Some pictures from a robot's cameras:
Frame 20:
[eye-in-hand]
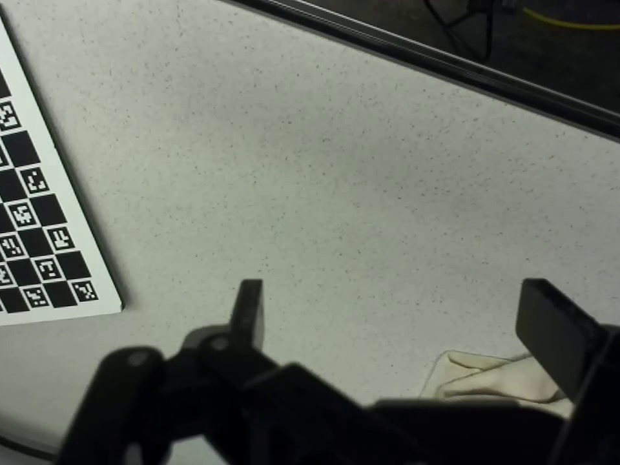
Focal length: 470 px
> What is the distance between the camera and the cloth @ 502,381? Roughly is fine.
457 millimetres
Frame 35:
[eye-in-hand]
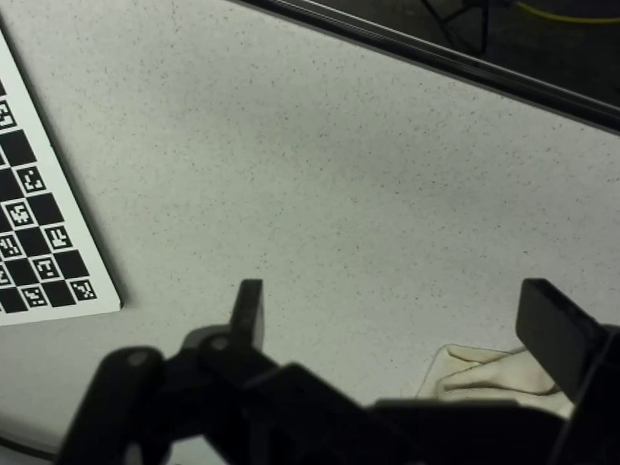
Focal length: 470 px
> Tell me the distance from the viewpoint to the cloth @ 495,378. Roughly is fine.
463 millimetres
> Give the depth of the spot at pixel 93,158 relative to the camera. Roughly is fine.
435 millimetres
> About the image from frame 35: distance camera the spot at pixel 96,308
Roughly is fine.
495 millimetres
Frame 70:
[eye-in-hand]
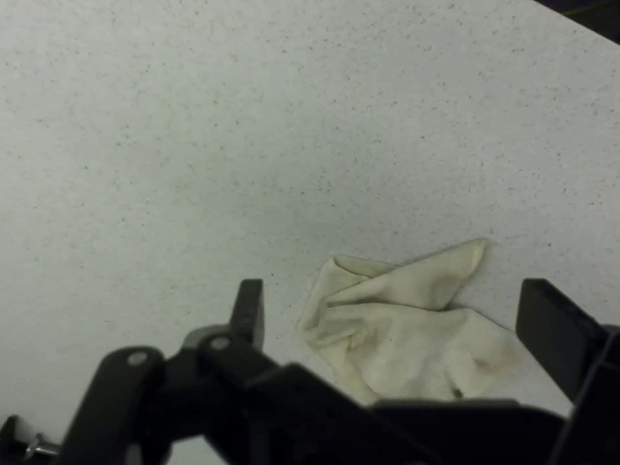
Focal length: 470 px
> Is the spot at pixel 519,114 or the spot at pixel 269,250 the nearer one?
the spot at pixel 519,114
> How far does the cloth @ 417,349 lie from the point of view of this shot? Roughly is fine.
405 millimetres
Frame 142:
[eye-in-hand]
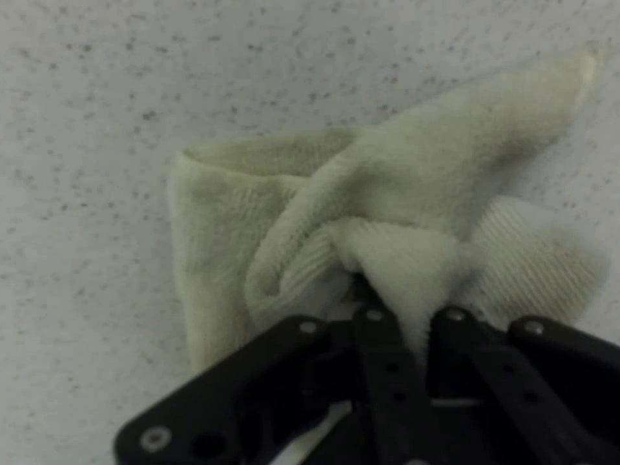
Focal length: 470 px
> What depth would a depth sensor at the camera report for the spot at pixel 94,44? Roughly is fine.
131 millimetres
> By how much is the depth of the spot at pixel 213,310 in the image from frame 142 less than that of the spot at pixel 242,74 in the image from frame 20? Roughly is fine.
221 millimetres
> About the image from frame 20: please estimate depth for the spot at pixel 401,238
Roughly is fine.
428 millimetres
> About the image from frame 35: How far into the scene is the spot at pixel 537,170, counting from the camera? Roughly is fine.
385 millimetres
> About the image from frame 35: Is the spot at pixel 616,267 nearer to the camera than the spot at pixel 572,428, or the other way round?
the spot at pixel 572,428
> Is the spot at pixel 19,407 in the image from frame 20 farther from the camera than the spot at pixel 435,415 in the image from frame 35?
yes
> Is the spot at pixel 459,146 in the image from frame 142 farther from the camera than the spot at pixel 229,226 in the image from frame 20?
no
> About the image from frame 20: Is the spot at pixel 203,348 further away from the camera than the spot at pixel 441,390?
no
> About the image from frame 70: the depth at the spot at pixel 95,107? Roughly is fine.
371 millimetres
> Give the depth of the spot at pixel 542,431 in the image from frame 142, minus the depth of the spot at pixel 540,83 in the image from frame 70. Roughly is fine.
-269 millimetres
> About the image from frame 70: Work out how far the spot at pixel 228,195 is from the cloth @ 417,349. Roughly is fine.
206 millimetres
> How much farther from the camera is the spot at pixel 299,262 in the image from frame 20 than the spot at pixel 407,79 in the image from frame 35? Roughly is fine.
89 millimetres
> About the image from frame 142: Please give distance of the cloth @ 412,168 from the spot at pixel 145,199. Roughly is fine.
84 millimetres
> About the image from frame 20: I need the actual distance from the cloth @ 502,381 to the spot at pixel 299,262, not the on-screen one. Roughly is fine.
225 millimetres
